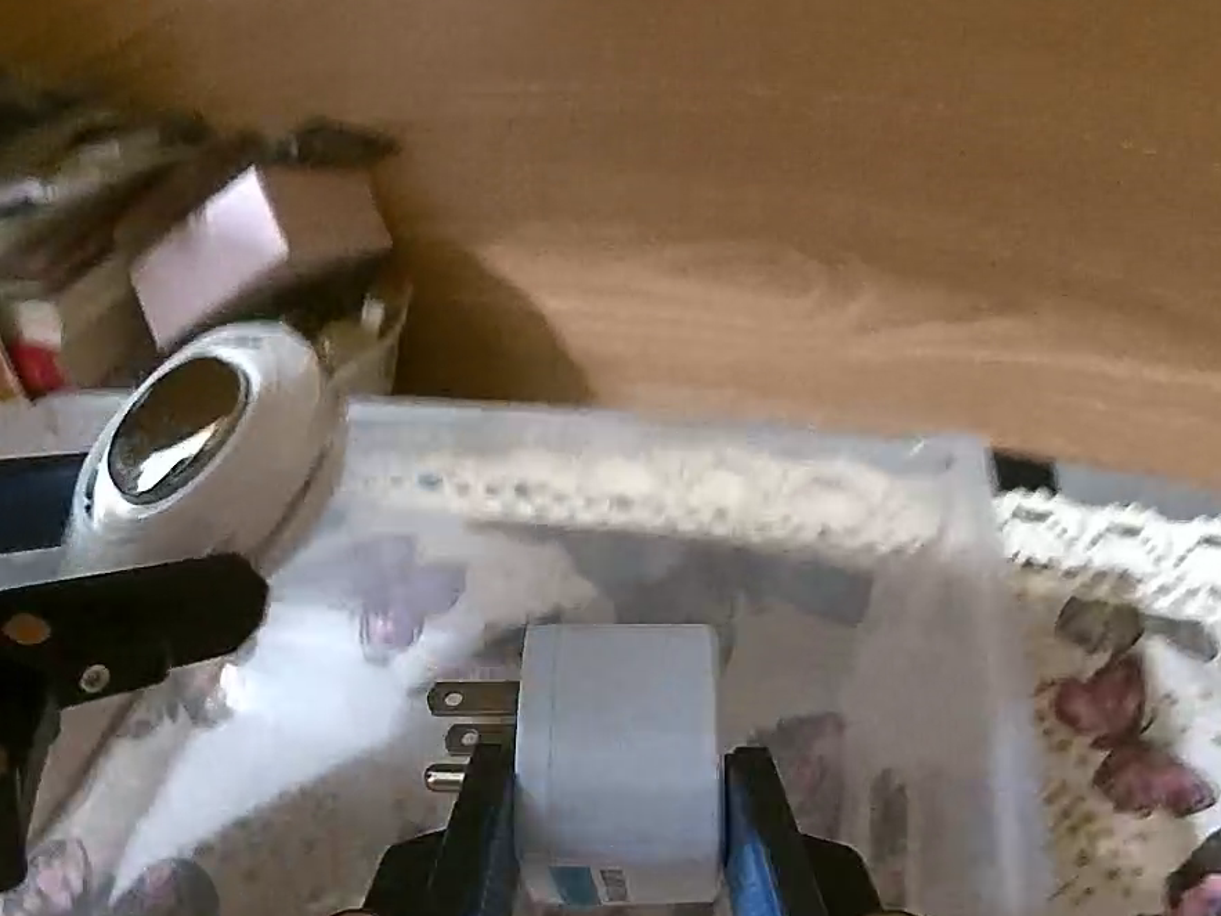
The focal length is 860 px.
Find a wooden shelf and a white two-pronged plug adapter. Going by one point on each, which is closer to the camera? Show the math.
Wooden shelf: pixel (914, 136), depth ≈ 24.1 cm
White two-pronged plug adapter: pixel (622, 758), depth ≈ 11.2 cm
Compare the depths: 11.2 < 24.1
Closer: white two-pronged plug adapter
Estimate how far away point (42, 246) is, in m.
0.227
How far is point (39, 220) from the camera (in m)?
0.219
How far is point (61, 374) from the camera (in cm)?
25.9
